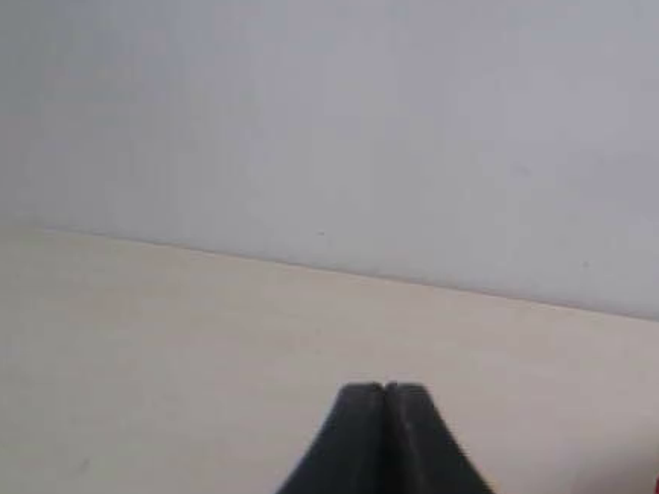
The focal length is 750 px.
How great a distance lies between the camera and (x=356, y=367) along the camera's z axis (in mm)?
565

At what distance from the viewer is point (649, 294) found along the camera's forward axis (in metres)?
0.68

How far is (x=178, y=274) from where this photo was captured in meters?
0.67

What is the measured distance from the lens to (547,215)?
2.167ft

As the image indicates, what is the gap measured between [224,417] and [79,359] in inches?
4.63

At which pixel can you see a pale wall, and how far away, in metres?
[385, 91], 0.628 metres

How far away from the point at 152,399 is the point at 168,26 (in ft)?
1.01

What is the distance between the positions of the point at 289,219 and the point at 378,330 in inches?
5.59

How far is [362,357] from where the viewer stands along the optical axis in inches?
22.71

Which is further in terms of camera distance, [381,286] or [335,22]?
[381,286]

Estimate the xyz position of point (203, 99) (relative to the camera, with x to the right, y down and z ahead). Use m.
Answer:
(-0.107, -0.126, 0.650)

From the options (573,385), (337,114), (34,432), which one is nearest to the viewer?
(34,432)

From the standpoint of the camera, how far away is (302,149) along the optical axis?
660 mm

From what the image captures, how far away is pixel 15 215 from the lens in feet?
2.37

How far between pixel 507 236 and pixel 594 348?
0.12 metres

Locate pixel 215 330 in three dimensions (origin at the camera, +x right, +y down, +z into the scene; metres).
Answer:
(-0.088, 0.065, 0.590)

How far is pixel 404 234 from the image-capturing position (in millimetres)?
686

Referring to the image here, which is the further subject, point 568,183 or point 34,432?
point 568,183
